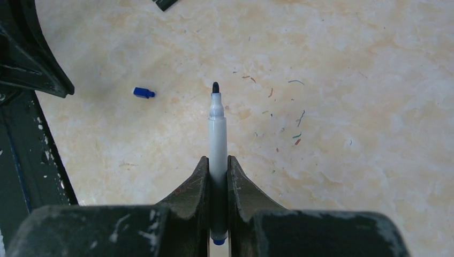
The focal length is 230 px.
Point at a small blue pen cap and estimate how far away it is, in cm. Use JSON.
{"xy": [141, 92], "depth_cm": 36.3}
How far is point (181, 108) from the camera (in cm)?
35.2
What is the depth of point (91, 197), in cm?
34.3
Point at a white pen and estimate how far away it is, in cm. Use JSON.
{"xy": [216, 120], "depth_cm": 10.7}
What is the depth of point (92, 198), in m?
0.34
